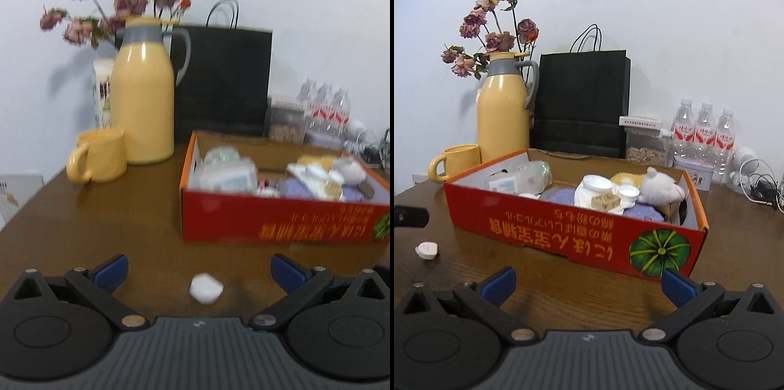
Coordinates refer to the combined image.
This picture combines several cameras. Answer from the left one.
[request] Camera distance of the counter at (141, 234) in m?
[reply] 0.266 m
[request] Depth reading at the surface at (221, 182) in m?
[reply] 0.291 m
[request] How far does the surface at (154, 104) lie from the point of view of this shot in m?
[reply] 0.409 m
